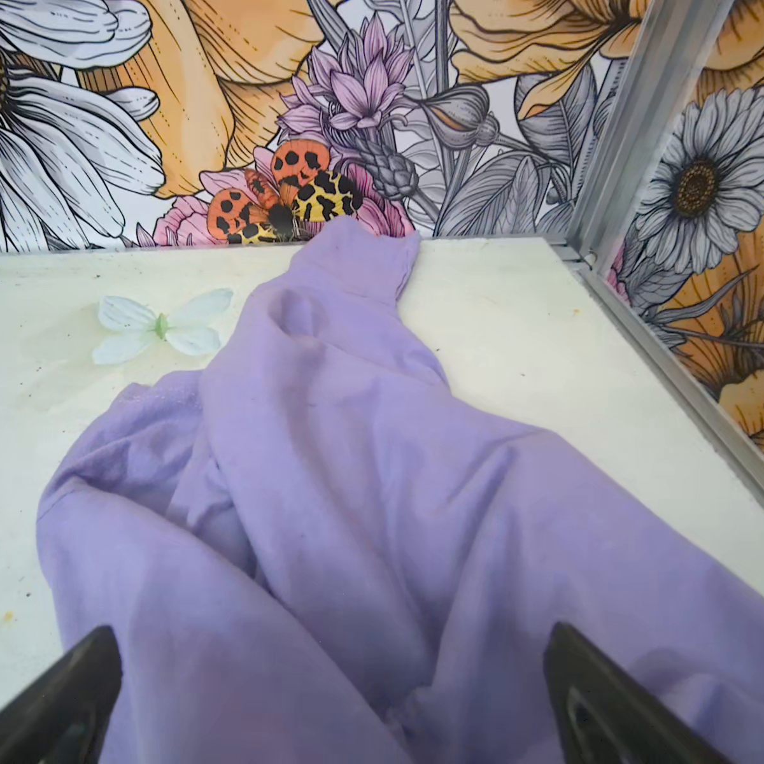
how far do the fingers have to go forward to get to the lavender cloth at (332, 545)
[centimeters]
5.8 centimetres
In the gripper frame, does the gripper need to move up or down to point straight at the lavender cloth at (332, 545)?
down
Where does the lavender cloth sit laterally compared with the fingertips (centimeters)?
0.2 centimetres right
